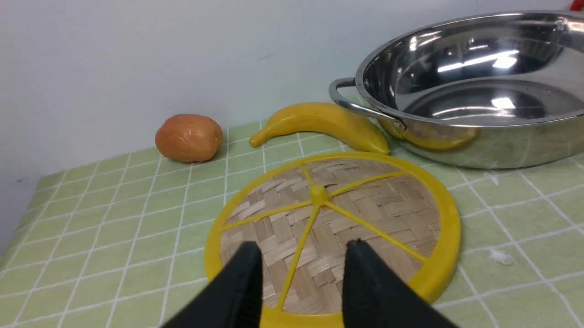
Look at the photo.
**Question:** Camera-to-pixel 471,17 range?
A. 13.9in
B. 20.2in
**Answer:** B.

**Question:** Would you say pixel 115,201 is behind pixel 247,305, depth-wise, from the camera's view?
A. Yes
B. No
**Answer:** A.

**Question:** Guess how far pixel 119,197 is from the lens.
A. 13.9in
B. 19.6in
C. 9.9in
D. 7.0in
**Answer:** B.

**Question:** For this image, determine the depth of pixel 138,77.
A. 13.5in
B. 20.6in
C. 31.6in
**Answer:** B.

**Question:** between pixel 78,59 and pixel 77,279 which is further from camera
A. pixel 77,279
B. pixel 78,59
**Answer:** B.

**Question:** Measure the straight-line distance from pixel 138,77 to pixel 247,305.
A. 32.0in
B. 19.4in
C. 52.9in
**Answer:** B.

